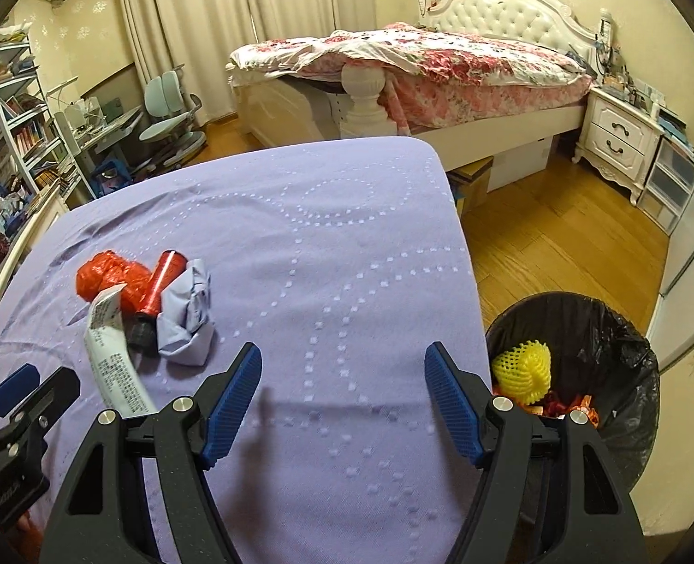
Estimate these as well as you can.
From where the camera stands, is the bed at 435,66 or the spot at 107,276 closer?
The spot at 107,276

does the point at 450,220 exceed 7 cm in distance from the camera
Yes

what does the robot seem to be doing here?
It looks like it's clearing trash off the table into the bin.

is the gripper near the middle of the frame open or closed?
open

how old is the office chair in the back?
Can't tell the chair's age from a photo.

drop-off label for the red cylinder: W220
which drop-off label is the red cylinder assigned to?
It's assigned to W220.

